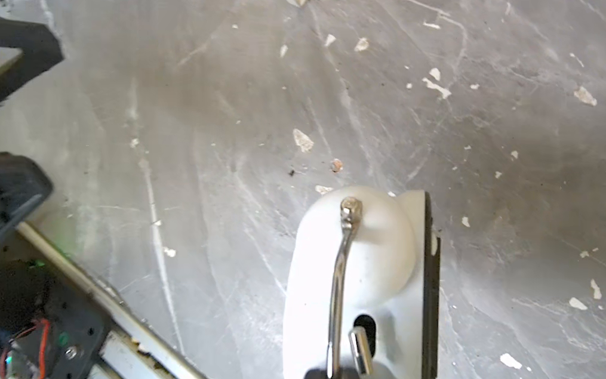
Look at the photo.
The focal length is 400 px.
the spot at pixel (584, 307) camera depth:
246mm
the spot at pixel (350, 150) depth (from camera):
314mm
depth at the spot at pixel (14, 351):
391mm
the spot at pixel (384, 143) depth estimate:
305mm
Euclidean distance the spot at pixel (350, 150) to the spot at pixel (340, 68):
67mm
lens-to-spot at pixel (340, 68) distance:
328mm
